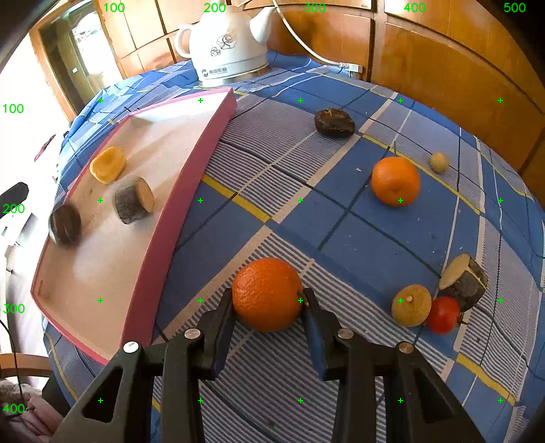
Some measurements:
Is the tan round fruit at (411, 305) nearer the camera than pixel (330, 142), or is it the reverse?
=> The tan round fruit at (411, 305)
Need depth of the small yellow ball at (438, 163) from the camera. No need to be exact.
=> 16cm
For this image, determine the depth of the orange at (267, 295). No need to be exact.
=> 9cm
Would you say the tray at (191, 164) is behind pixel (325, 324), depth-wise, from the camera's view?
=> Yes
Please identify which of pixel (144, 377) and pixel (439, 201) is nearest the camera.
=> Pixel (144, 377)
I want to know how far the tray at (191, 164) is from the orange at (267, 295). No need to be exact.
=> 12cm
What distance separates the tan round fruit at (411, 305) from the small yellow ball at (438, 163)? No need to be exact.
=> 17cm
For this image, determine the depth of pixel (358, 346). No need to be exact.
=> 7cm
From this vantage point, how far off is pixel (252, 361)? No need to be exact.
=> 10cm
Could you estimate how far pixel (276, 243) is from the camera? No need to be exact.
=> 14cm
